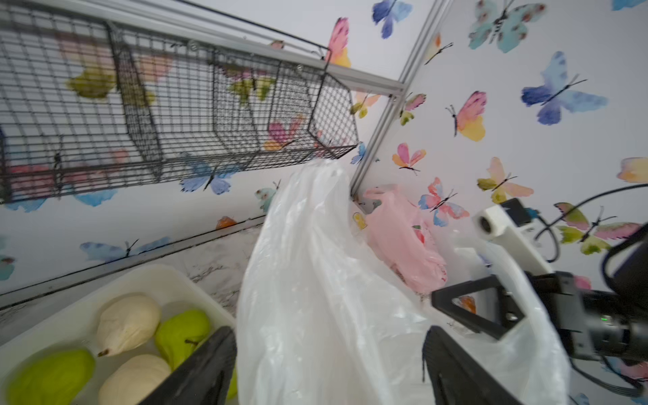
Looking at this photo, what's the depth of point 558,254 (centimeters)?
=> approx. 56.9 centimeters
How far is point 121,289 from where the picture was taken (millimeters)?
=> approx. 365 millimeters
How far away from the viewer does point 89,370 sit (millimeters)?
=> approx. 299 millimeters
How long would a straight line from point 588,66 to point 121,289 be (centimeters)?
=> approx. 96.9 centimeters
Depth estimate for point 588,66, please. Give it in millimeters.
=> approx. 473 millimeters
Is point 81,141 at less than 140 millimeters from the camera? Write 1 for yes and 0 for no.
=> 0
